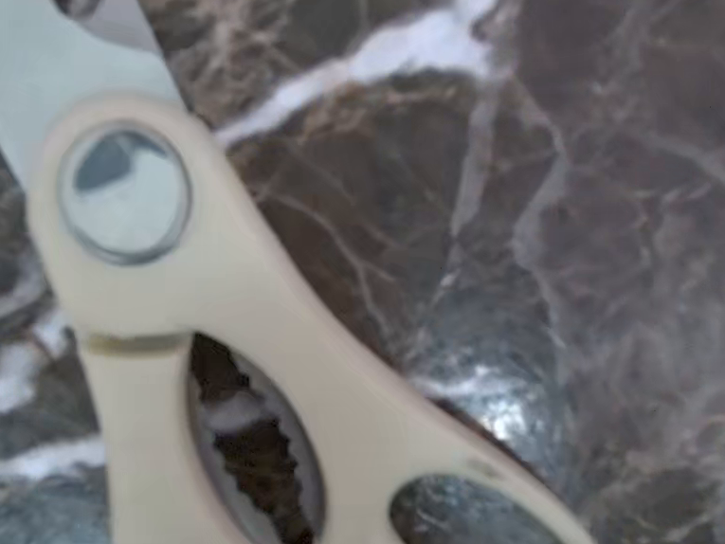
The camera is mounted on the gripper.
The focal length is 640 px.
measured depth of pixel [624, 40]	0.093 metres.
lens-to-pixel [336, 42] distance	0.089 metres.
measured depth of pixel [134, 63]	0.079 metres.
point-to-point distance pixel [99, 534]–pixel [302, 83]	0.070 metres.
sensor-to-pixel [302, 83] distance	0.089 metres.
